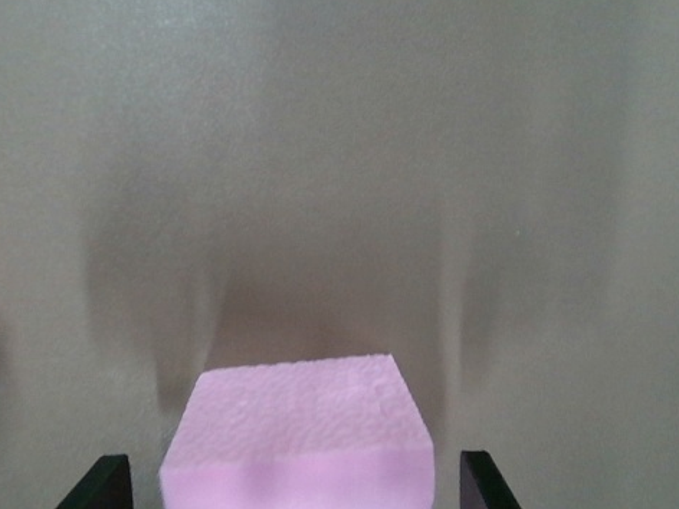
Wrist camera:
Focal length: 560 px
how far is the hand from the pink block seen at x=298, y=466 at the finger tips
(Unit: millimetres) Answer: 54 millimetres
